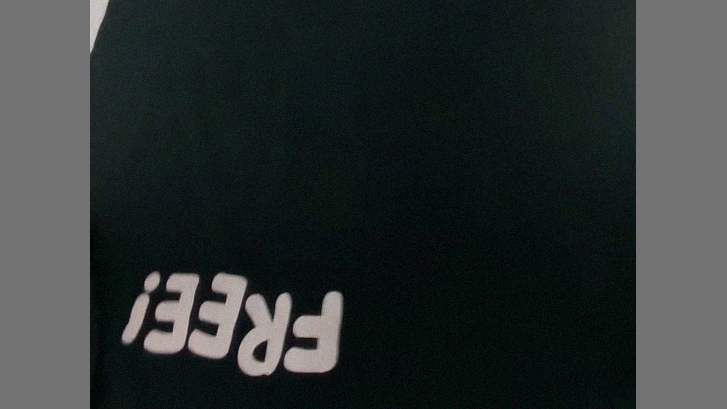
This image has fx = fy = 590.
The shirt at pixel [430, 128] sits 0.37 m from the camera.
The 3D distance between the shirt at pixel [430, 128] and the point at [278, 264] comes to 0.13 m.
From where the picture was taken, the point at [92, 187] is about 0.50 m away.
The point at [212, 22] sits 0.52 m from the camera.
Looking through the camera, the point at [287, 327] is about 0.35 m away.
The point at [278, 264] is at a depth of 0.37 m.
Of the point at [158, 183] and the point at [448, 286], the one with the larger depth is the point at [158, 183].
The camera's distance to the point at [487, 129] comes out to 0.35 m.
